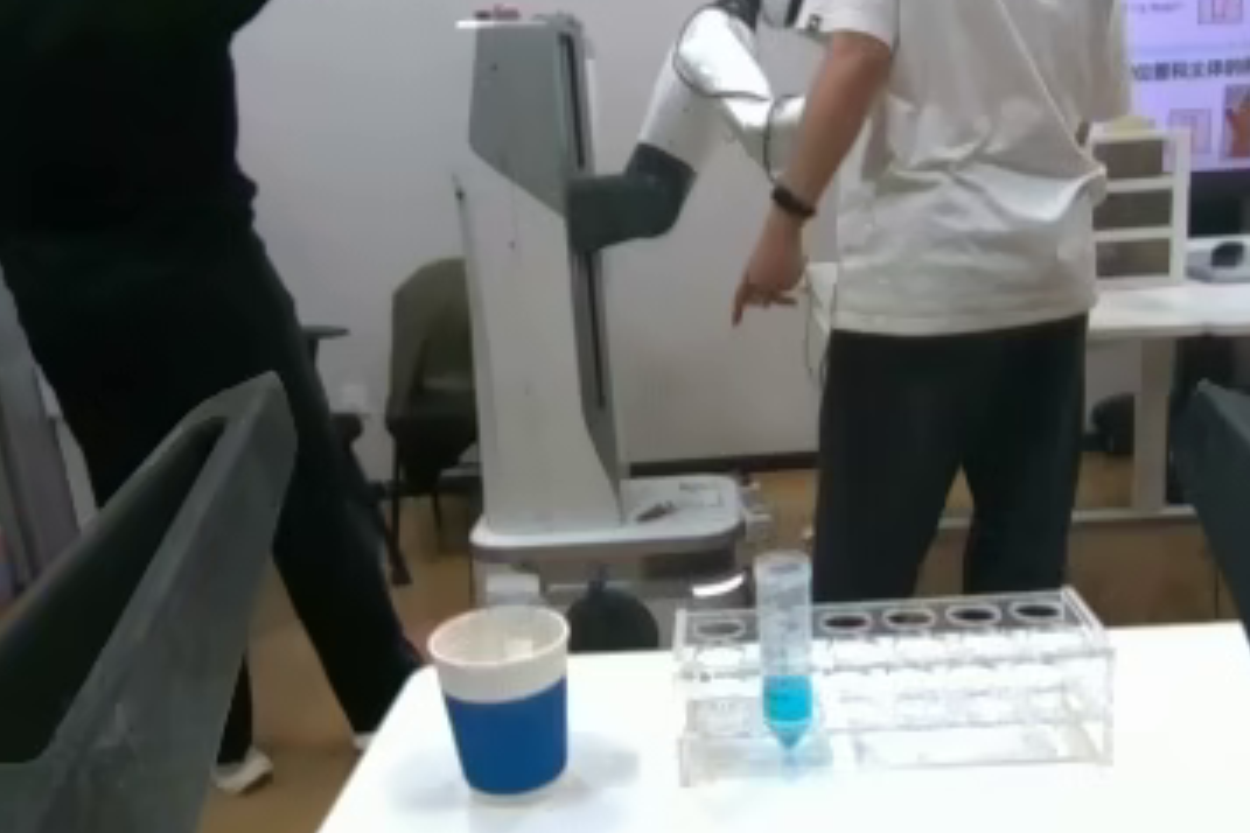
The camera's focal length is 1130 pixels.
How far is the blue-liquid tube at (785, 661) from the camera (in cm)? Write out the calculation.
Physical size ≈ 10.8 cm
Edges: (783, 554), (788, 746)
Size in pixels = √((788 − 783)² + (746 − 554)²) = 192 px
Distance from the camera = focal length × physical size / size in pixels = 1130 × 10.8 / 192 = 63.6 cm
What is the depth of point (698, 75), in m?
1.984
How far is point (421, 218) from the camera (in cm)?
349.1
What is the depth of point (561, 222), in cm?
217.0
